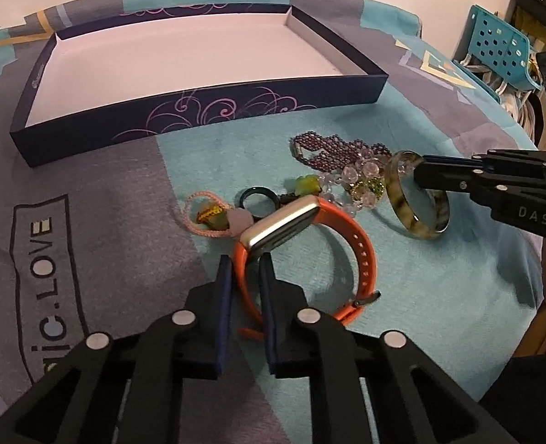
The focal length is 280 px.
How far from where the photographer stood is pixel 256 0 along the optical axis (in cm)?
32.5

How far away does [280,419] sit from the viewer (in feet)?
0.330

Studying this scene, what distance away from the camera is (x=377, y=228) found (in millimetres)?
162

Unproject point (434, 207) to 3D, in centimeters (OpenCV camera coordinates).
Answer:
(11.9, -0.8, 18.2)

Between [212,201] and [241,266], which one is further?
[212,201]

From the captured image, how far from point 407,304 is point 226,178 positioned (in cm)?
12.7

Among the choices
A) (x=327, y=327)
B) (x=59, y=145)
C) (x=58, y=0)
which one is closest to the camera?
(x=327, y=327)

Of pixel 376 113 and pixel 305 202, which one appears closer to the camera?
pixel 305 202

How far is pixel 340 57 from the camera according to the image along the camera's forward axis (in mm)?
257

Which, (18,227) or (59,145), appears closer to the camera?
(18,227)

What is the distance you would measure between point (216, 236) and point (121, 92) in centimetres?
14.8

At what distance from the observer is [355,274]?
0.144 m

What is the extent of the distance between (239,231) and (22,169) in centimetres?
15.4

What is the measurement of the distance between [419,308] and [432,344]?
2.3 cm

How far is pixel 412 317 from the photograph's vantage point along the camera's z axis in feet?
0.446

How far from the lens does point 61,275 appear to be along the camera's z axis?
10.9cm

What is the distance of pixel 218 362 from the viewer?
6.5cm

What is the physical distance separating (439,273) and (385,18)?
0.549 metres

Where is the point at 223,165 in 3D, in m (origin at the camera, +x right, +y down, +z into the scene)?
(-0.030, -0.034, 0.165)

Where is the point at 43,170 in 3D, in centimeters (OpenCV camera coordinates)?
(-14.6, -2.9, 13.4)

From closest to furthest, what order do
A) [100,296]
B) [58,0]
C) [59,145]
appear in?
[100,296] → [59,145] → [58,0]

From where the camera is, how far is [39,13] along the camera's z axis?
0.614ft

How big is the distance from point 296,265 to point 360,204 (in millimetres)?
55
